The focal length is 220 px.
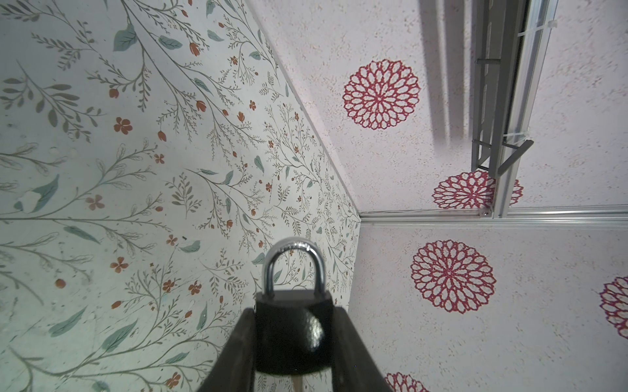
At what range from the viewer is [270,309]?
0.08m

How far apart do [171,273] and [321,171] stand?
42.5 cm

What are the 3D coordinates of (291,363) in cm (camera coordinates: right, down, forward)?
(-0.2, 5.8, 8.0)

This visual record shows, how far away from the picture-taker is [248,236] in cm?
37.0

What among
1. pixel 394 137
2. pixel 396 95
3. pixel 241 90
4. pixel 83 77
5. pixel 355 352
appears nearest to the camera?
pixel 355 352

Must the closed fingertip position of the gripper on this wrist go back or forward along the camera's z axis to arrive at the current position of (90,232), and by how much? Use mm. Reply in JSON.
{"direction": "forward", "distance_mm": 114}

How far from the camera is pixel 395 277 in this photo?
73.2 centimetres

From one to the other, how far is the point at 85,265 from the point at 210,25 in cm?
33.8

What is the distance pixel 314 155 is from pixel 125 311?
46.5cm

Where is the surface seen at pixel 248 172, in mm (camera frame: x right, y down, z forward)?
(-82, -35, 378)

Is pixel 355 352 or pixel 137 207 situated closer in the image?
pixel 355 352

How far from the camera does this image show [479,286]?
0.61m

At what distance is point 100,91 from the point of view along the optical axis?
8.71 inches

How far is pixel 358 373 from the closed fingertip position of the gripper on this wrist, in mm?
39

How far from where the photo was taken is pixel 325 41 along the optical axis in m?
0.47

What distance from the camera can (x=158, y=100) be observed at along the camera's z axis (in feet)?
0.88

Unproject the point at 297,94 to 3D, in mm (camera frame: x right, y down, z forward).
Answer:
(3, -236, 552)

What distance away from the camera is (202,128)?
314 millimetres

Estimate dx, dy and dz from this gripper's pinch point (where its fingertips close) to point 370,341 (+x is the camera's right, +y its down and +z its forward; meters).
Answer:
(0.229, 0.369, 0.572)

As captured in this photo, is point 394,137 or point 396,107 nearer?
point 396,107

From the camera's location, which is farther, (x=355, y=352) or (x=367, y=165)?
(x=367, y=165)

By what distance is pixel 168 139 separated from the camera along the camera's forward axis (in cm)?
27.3

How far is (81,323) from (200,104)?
0.26 metres

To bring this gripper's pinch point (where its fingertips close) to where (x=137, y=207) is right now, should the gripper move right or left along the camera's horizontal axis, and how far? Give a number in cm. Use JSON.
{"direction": "left", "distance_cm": 17.2}

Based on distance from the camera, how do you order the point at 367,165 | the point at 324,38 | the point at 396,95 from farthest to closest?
the point at 367,165, the point at 396,95, the point at 324,38

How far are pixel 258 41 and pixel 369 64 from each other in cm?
23.7

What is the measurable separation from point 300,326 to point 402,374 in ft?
2.35
